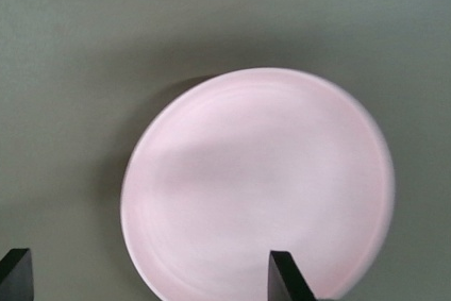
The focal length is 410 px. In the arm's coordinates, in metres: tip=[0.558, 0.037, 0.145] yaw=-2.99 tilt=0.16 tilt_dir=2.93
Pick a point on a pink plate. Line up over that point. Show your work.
Pink plate: pixel (259, 195)
Spot straight below the gripper: (133, 180)
Gap right in the image ≈ 0.099 m
Gap up in the image ≈ -0.022 m
Image right, in the arm's axes = (cos(yaw), sin(yaw)) = (cos(-2.99), sin(-2.99)) = (-0.989, -0.151)
Image up, in the arm's axes = (-sin(yaw), cos(yaw)) = (0.151, -0.989)
Move = gap right × image right + gap up × image up = 0.099 × (-0.989, -0.151) + (-0.022) × (0.151, -0.989) = (-0.101, 0.007) m
New position = tip + move = (0.558, 0.037) + (-0.101, 0.007) = (0.457, 0.044) m
Distance to move = √((-0.101)² + 0.007²) = 0.101 m
Lined up to begin with (within 0.02 m)? 0.101 ≥ 0.02, so no
